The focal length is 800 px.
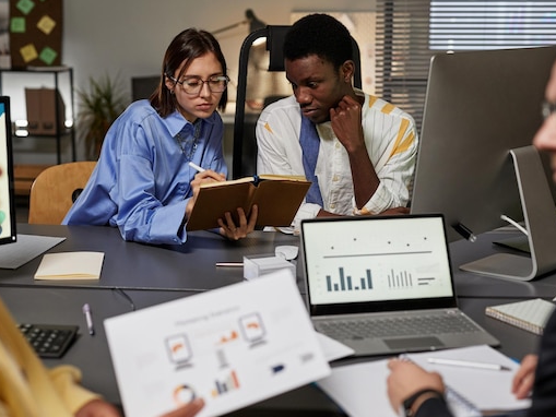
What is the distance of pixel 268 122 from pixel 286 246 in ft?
2.19

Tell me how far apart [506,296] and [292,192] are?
609 mm

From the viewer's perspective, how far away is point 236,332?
1168 mm

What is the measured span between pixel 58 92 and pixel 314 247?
390 cm

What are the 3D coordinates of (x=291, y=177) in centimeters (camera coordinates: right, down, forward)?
(3, -8, 205)

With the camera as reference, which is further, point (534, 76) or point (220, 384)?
point (534, 76)

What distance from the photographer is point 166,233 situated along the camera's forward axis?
208 cm

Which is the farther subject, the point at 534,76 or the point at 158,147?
the point at 158,147

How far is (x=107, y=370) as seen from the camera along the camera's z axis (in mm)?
1366

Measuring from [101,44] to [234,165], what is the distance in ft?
9.22

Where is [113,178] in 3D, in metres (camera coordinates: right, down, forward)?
(-0.49, -0.09, 2.34)

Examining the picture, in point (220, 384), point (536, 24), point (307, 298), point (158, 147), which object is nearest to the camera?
point (220, 384)

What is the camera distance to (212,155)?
2515mm

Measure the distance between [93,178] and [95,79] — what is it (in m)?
3.12

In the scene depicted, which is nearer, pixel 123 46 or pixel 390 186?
pixel 390 186

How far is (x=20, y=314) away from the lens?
1613 mm

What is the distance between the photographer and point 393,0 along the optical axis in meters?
4.55

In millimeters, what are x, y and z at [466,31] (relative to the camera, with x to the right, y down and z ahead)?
(1076, -1011, 4561)

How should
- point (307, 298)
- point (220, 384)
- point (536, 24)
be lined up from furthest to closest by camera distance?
point (536, 24) > point (307, 298) > point (220, 384)

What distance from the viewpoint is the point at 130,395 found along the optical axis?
110 centimetres

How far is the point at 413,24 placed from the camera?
15.0 feet

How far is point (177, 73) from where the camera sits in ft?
7.73

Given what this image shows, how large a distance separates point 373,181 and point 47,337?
1.30 m
